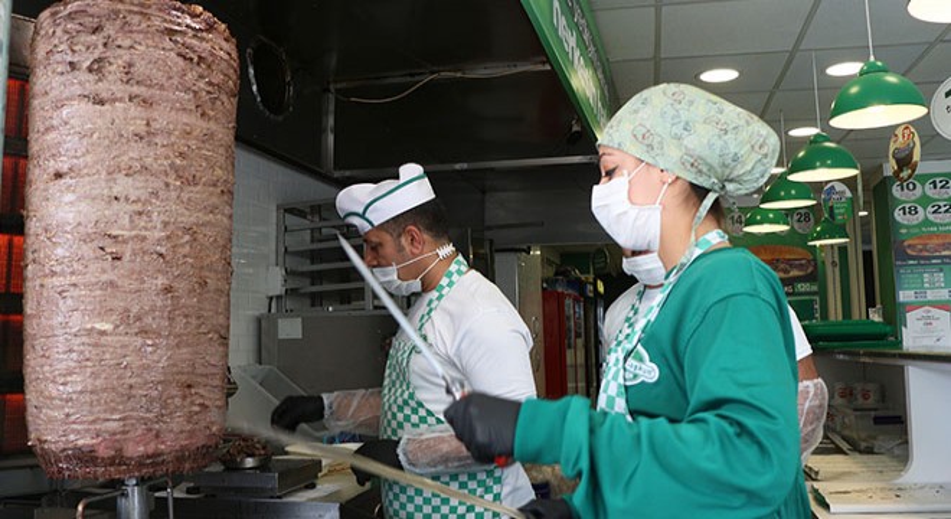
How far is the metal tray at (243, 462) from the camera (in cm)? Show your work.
Edge pixels: (221, 463), (269, 462)
Actual span ≈ 13.7 cm
Span in the image = √((269 - 221)² + (463 - 462)²) = 48 px
Focal length ≈ 790 px
Distance = focal length × actual span / span in the image = 790 × 13.7 / 48 = 225.5 cm
